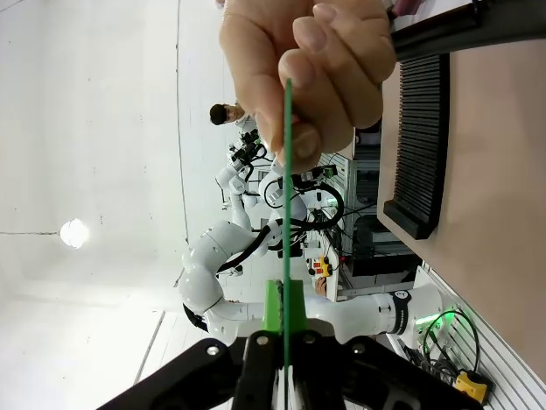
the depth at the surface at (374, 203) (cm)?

182.1 centimeters.

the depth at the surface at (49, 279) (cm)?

450.9 centimeters.

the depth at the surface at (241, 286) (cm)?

463.4 centimeters.

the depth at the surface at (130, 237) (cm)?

555.2 centimeters.

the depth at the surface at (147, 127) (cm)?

498.4 centimeters.

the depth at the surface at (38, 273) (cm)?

459.6 centimeters.

